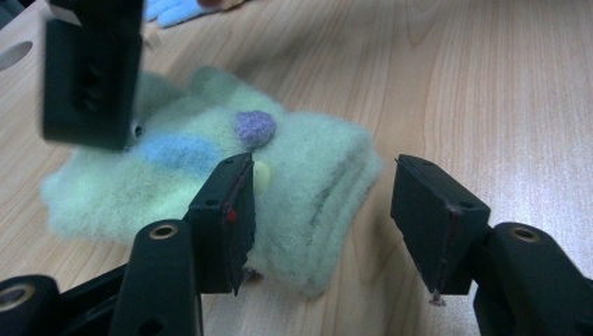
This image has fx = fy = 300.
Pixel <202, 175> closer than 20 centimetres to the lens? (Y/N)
Y
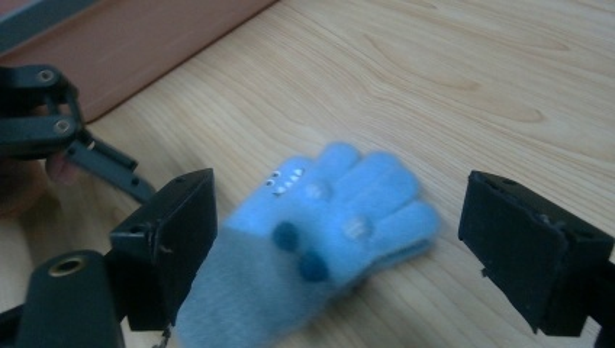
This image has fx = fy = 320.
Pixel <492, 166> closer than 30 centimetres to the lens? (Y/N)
Y
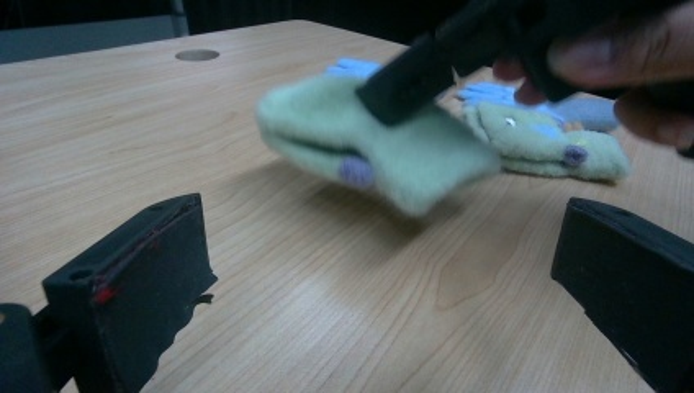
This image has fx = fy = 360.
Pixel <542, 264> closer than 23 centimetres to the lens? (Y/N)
Y
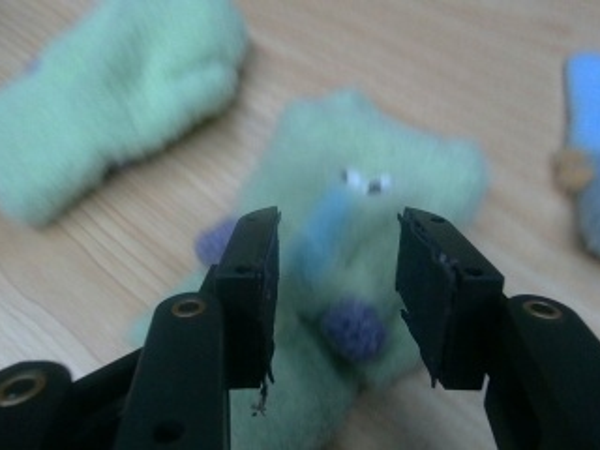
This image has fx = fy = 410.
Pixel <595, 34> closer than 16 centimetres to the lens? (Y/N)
N
